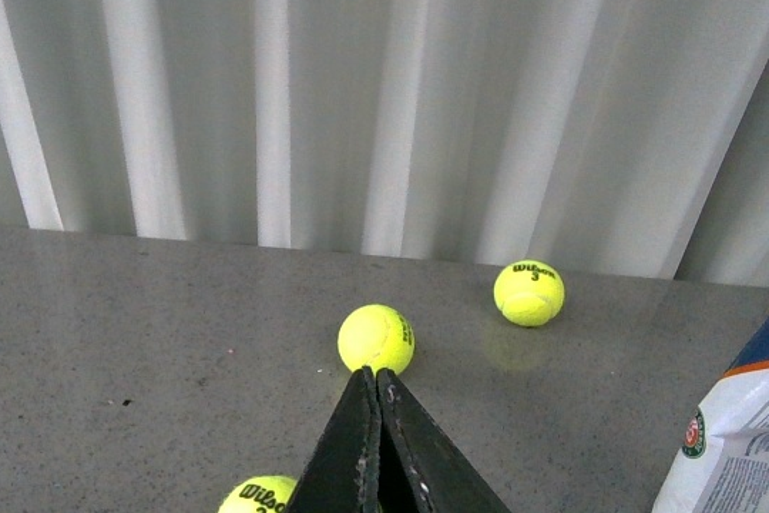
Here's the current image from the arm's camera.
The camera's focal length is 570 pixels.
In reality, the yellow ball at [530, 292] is 3 inches wide.
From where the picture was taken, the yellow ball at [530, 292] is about 22 inches away.
